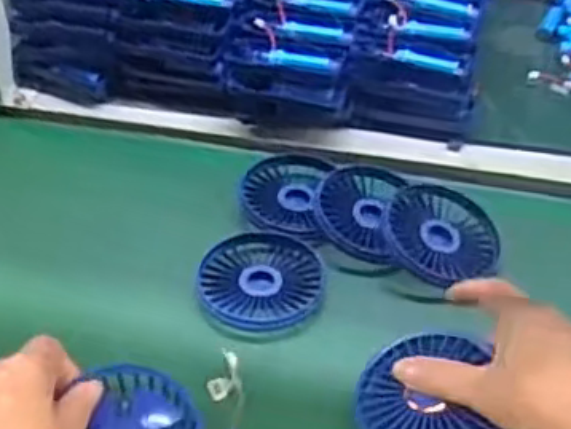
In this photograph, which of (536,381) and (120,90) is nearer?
(536,381)

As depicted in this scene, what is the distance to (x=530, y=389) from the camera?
45.1 centimetres

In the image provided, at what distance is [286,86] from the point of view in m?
0.720

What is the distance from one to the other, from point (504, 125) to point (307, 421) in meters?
0.303

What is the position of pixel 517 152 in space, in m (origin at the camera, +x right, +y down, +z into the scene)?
(0.178, -0.047, 0.706)

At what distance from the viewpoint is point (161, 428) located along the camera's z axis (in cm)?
50.1

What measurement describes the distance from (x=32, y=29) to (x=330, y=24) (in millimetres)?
248

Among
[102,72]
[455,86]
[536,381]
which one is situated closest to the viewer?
[536,381]

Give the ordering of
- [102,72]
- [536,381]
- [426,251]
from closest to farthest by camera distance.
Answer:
[536,381] → [426,251] → [102,72]

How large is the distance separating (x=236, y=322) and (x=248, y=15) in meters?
0.280

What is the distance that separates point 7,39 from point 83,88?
81 millimetres

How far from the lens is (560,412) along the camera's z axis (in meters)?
0.437

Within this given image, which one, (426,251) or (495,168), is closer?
(426,251)

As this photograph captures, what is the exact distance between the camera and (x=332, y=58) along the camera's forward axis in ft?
2.349

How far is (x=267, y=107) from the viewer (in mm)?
731

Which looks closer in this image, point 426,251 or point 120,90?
point 426,251

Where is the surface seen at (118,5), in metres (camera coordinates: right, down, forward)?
(-0.137, -0.171, 0.756)

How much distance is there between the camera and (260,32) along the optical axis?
0.740 meters

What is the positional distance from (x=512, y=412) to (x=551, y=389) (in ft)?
0.078

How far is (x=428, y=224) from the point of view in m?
0.628

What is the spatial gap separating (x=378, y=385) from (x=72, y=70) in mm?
419

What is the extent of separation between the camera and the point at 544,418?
441mm

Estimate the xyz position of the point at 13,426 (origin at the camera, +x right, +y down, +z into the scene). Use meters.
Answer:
(-0.131, 0.102, 0.426)
